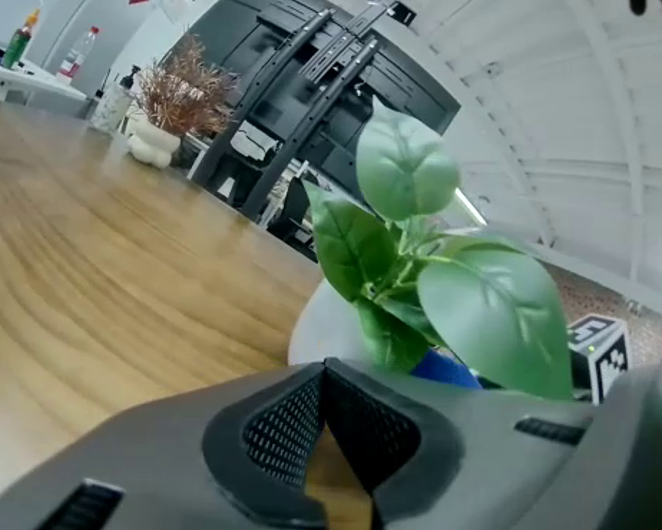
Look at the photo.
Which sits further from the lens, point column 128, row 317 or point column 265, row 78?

Point column 265, row 78 is deeper.

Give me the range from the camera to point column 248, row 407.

About 2.5in from the camera.

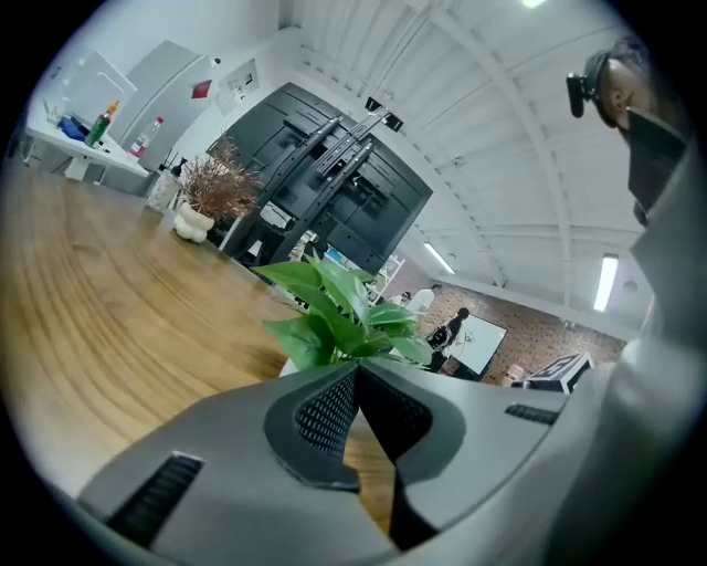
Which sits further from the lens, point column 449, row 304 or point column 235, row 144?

Point column 449, row 304 is deeper.

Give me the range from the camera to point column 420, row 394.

About 2.5in from the camera.

